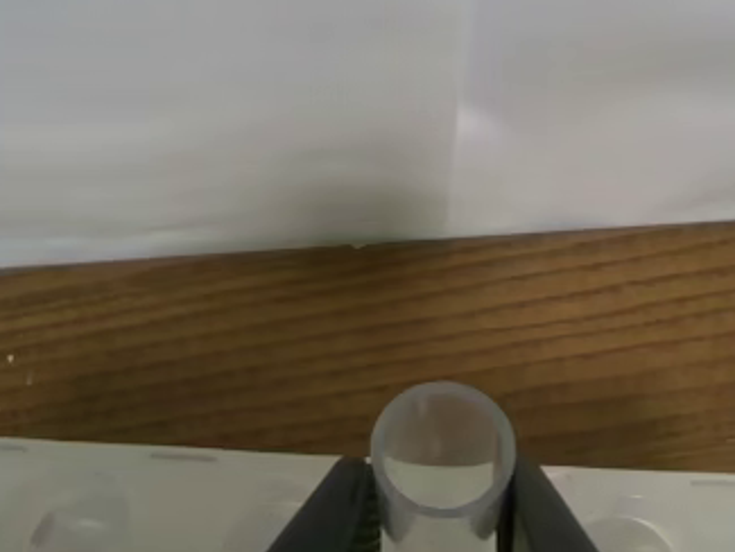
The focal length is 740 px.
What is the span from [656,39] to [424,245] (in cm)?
10.6

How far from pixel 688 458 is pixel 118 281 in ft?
0.655

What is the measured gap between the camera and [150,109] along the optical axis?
22.2 centimetres

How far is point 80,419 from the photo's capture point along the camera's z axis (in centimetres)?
23.8

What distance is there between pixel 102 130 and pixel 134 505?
0.451 feet

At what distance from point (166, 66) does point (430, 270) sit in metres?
0.110

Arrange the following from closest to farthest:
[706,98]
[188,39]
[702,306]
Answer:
[188,39]
[706,98]
[702,306]

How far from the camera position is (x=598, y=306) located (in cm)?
25.2

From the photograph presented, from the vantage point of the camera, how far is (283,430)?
0.758ft

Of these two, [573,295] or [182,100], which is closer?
[182,100]

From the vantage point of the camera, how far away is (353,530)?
8.2 cm

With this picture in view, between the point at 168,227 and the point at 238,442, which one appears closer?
the point at 238,442

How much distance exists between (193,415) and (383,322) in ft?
0.222

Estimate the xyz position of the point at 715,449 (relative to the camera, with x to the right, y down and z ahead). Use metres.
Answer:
(0.108, 0.054, 0.219)

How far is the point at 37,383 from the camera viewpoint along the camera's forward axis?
24.7 centimetres

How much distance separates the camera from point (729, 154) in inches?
9.63

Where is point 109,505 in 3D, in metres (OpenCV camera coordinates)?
(-0.041, 0.037, 0.124)

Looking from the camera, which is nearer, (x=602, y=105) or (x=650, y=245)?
(x=602, y=105)

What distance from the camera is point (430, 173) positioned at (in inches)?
9.60

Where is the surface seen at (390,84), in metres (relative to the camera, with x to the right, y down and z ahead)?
(0.007, -0.056, 0.216)

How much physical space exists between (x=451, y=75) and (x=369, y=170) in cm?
4.3

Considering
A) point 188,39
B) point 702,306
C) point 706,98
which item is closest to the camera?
point 188,39

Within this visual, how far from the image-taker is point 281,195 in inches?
9.86
